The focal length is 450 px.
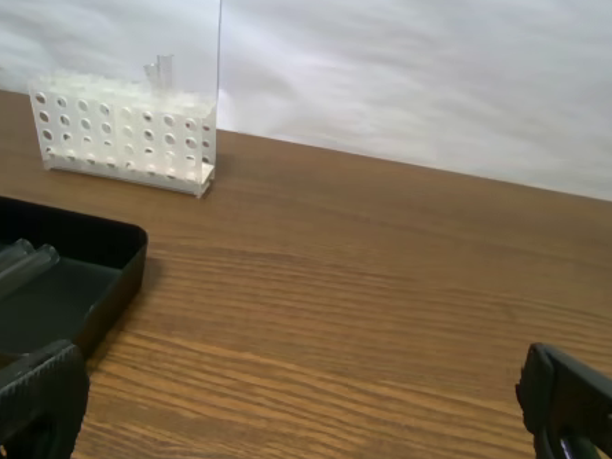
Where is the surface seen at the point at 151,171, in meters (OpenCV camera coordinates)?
(-0.165, -0.063, 0.480)

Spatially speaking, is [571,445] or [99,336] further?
[99,336]

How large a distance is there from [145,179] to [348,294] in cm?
25.8

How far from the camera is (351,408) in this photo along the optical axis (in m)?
0.292

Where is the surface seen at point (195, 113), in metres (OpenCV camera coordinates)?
(-0.110, -0.116, 0.450)

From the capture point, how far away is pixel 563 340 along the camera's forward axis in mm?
375

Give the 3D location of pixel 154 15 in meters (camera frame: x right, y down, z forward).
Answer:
(-0.192, -0.272, 0.568)

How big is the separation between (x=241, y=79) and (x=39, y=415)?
0.565 m

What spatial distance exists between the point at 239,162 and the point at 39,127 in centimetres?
22.3

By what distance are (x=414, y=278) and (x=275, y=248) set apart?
13.3cm

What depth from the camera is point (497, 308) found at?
1.310 feet

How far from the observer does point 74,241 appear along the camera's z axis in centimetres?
35.6

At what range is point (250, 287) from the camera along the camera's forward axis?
0.376 meters

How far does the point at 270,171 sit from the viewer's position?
1.830ft

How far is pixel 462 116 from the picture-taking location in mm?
590

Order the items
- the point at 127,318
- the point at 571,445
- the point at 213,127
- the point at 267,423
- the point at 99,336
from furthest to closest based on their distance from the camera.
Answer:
the point at 213,127 → the point at 127,318 → the point at 99,336 → the point at 267,423 → the point at 571,445

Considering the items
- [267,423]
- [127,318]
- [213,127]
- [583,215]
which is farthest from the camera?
[583,215]

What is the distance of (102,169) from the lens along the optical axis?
0.487 meters

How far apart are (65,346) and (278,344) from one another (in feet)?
0.802

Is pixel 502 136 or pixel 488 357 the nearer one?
pixel 488 357

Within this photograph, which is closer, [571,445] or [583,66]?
[571,445]

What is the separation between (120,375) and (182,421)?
54 mm

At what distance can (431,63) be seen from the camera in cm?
56.1
